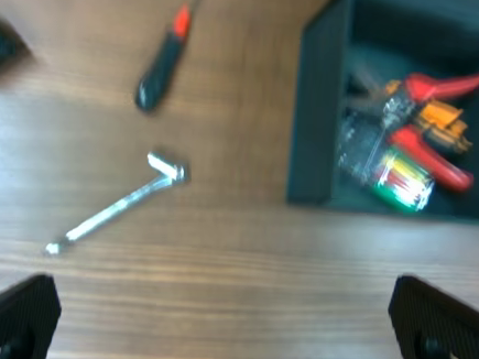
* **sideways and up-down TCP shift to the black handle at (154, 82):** 6.1 cm left; 0.3 cm up
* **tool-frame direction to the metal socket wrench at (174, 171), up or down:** down
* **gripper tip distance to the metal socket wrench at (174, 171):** 21.7 cm
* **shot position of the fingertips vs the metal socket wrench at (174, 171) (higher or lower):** lower
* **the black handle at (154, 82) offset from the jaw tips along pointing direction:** 22.8 cm
